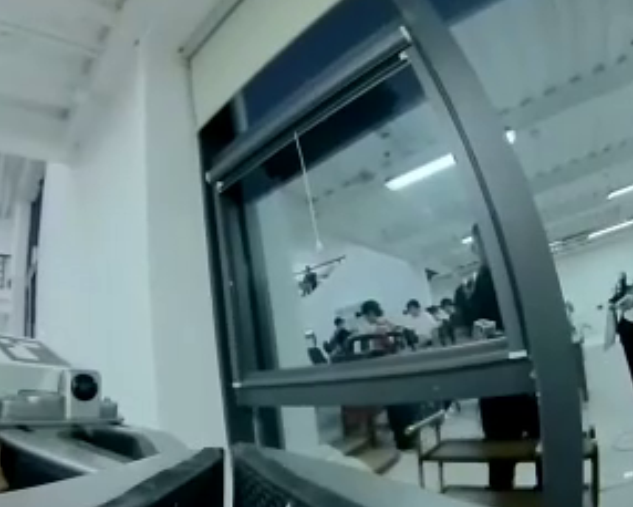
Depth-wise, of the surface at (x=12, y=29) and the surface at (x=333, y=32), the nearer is the surface at (x=333, y=32).
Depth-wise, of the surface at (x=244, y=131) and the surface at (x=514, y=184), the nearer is the surface at (x=514, y=184).
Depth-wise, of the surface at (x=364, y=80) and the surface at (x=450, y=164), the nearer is the surface at (x=450, y=164).
